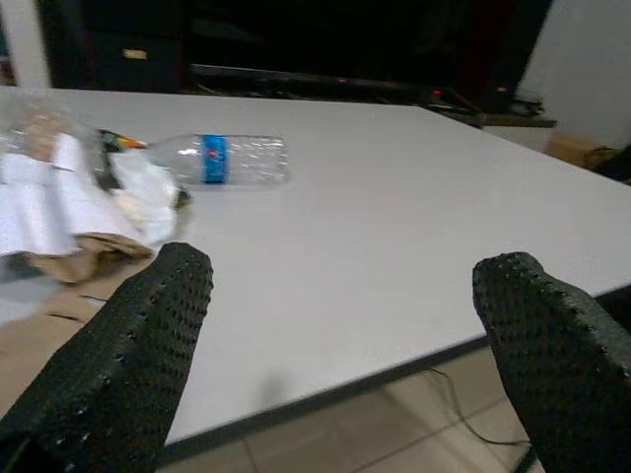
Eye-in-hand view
Find out if point (23, 277) is farther than 100 mm from the camera
Return a boolean.
True

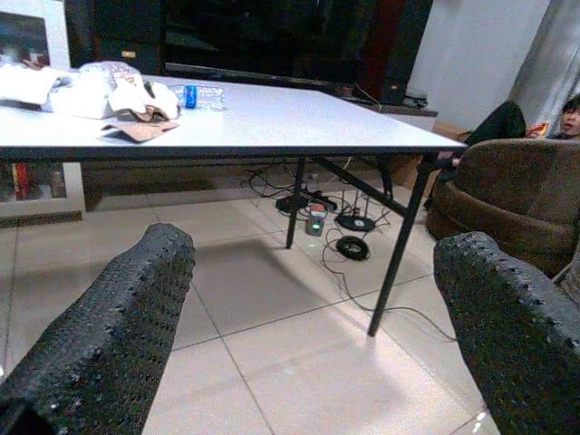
Find out if point (101, 107) is farther than 300 mm from the camera
Return a boolean.
True

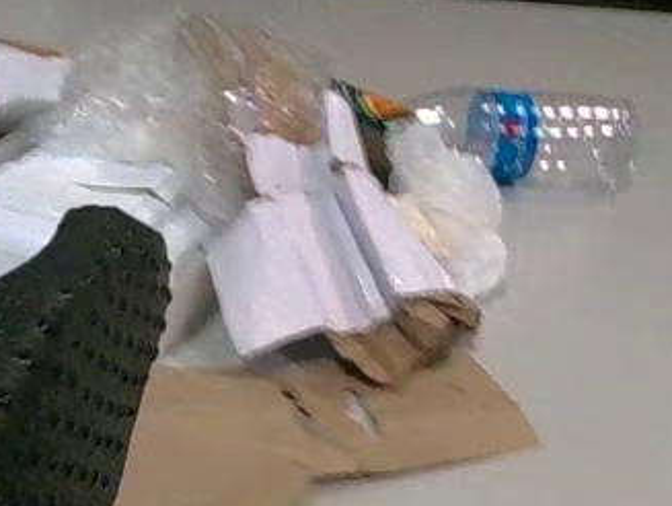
Find out if point (161, 227) is farther than 600 mm from the camera
Return a boolean.
False

